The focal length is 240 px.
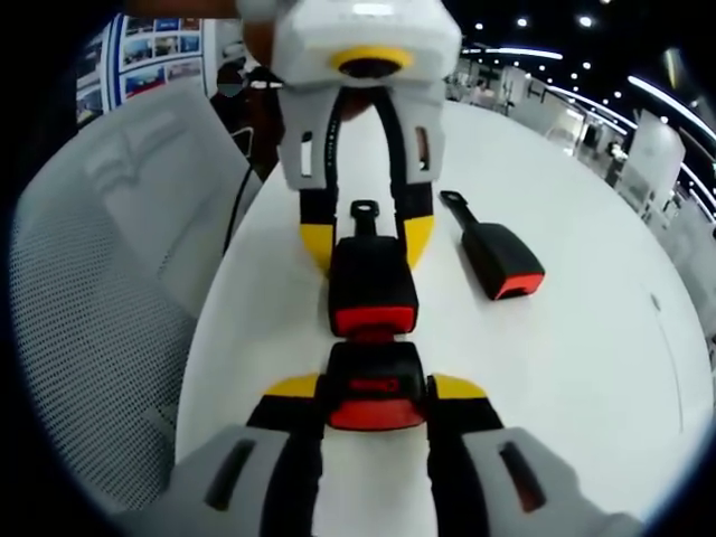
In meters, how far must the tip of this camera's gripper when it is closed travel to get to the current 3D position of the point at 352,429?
0.035

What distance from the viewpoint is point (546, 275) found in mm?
184

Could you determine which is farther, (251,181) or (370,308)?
(251,181)

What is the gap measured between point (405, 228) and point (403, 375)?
8.8cm

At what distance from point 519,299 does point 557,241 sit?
142 mm

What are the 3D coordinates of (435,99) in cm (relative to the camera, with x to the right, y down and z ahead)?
(3.9, -9.8, 10.2)

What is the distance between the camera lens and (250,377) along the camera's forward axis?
122mm

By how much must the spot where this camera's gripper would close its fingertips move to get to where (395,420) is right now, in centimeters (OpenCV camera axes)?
(1.0, 0.7, -3.1)

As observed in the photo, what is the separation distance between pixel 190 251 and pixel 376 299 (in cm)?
18.1

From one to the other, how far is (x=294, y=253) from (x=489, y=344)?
0.544 ft

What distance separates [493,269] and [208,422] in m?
0.218

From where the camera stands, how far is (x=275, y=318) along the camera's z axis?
15.1 centimetres

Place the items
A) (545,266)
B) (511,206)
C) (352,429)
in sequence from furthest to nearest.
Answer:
(511,206), (545,266), (352,429)

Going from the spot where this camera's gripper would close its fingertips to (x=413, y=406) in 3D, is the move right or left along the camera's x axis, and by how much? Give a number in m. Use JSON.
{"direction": "right", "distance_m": 0.018}

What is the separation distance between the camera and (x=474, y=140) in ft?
1.551

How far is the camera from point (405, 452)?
9.8cm

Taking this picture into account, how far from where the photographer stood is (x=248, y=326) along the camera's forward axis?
0.476 feet

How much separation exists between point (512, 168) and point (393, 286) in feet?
1.390

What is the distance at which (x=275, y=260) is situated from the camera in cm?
18.6

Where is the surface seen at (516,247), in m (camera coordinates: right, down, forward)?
(0.121, -0.021, 0.162)

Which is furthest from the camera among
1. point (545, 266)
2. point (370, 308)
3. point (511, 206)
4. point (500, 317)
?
point (511, 206)

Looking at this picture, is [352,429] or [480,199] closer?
[352,429]

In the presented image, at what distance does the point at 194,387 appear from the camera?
111 mm

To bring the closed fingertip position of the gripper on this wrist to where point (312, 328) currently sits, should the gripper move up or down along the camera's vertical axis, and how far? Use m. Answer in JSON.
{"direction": "up", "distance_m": 0.026}

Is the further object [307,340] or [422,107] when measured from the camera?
[307,340]

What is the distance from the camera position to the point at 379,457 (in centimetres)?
9.7

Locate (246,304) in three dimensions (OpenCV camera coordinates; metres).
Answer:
(-0.087, 0.023, 0.156)
